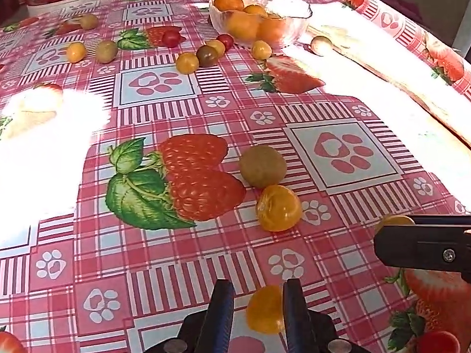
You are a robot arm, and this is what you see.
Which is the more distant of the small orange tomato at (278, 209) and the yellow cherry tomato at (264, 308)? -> The small orange tomato.
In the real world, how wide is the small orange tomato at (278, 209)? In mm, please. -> 23 mm.
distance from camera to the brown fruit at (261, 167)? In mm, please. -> 170 mm.
